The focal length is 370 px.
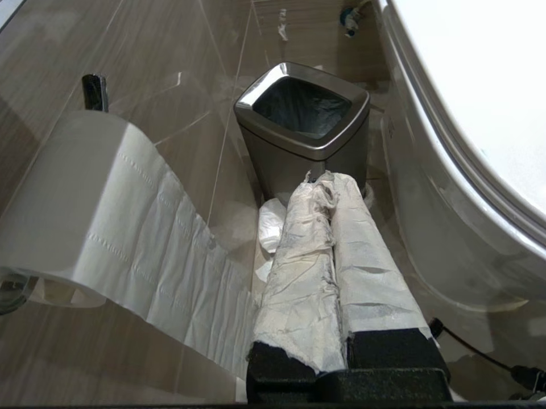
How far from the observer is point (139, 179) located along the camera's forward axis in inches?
8.77

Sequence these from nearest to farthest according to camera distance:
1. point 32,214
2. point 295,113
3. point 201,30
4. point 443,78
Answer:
point 32,214, point 443,78, point 201,30, point 295,113

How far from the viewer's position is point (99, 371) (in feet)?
1.040

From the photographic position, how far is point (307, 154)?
62.4 centimetres

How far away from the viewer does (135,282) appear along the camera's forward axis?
0.709ft

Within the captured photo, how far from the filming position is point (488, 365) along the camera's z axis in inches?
24.19

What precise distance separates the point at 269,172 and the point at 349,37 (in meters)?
0.513

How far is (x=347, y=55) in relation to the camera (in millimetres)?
1062

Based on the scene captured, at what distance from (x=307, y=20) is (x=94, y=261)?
3.215 feet

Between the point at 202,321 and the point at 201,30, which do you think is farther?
the point at 201,30

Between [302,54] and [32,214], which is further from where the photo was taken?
[302,54]

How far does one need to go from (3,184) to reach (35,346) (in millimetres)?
112

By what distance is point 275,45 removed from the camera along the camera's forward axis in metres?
1.060

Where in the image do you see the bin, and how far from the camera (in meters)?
(302,122), 0.794 meters

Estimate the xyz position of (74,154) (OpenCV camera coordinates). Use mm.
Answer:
(-106, -27, 200)

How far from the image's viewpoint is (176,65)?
49.1cm

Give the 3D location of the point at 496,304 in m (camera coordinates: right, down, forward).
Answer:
(0.401, 0.180, 0.630)

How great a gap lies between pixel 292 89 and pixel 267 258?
1.223 feet
